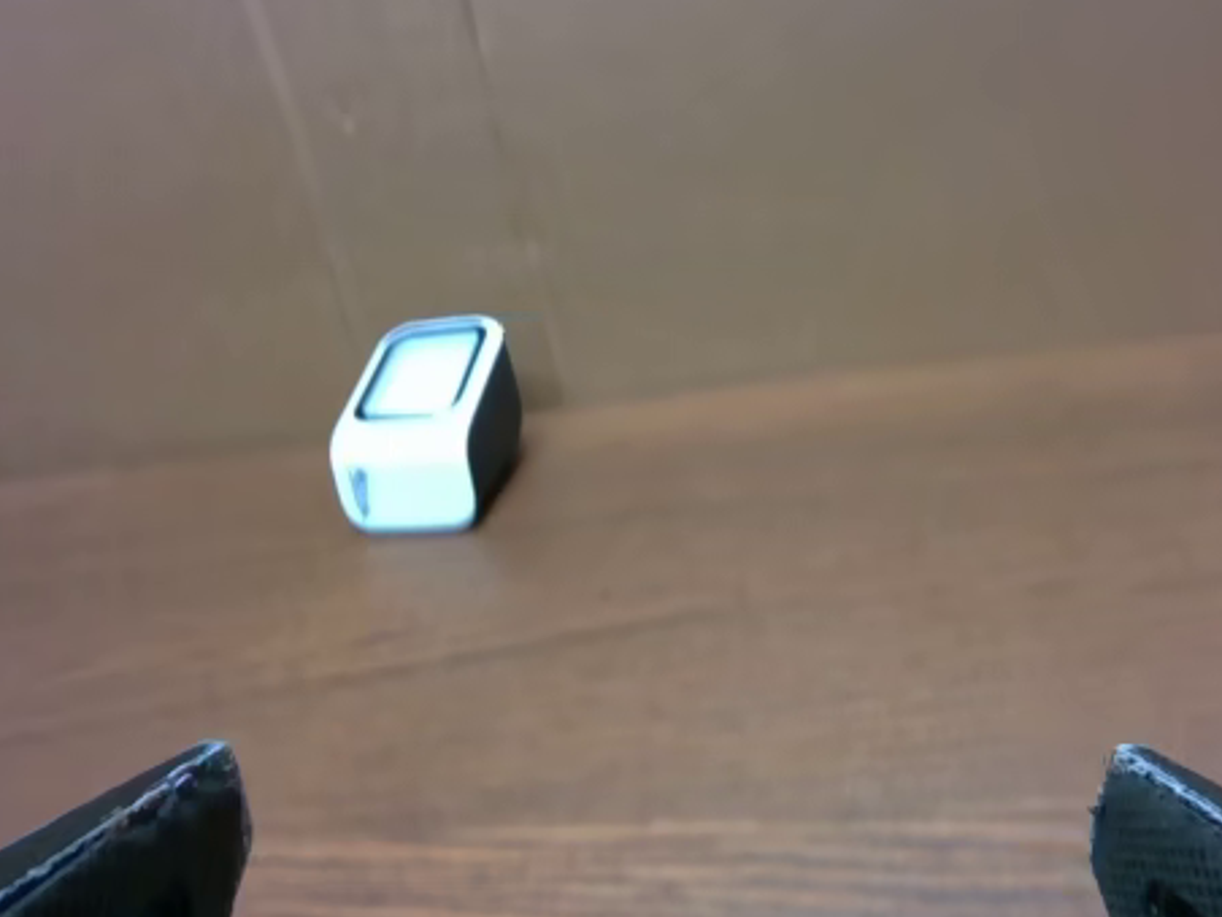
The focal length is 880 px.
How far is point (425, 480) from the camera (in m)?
0.502
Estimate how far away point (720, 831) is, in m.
0.298
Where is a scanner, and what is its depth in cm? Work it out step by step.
Location: (428, 428)
Edges: (336, 426), (520, 426)
Size in the image = 520 - 336 = 184 px
Physical size ~ 11.1 cm
Depth = focal length * physical size / size in the image = 880 * 11.1 / 184 = 53.1 cm
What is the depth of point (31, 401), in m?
0.715
